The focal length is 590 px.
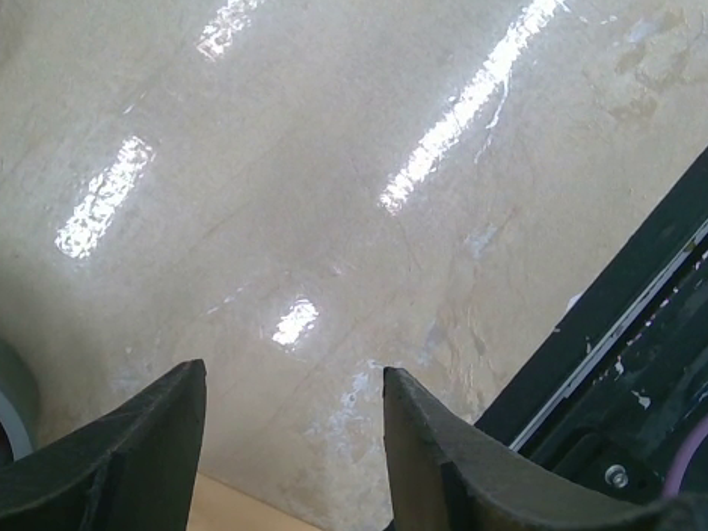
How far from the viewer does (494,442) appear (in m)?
0.10

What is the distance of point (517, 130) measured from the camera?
0.31m

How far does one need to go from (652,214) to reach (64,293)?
1.036ft

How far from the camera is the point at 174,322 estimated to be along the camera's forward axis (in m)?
0.30

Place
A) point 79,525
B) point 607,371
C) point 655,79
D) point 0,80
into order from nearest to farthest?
1. point 79,525
2. point 0,80
3. point 655,79
4. point 607,371

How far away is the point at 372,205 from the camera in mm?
304

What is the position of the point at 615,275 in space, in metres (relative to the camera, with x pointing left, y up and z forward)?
(-0.146, -0.006, 0.336)

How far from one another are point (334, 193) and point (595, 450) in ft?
0.72

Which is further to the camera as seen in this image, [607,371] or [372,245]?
[607,371]

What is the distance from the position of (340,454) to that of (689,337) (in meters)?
0.21

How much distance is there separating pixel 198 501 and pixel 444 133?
0.23 meters

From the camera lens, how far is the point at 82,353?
29.7 centimetres

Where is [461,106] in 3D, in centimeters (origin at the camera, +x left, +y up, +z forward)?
(-5.3, 7.9, 29.9)

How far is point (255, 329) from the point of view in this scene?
1.015ft

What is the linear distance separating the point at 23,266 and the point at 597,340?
31.3cm

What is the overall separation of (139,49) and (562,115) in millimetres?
211

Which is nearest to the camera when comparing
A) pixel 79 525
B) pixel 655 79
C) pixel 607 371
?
pixel 79 525

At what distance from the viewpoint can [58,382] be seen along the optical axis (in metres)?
0.30

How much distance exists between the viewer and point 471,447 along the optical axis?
9.3cm

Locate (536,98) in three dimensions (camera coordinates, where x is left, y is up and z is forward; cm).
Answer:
(-9.2, 8.4, 30.4)

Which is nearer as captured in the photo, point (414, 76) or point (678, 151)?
point (414, 76)

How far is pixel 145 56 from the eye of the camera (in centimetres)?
26.9
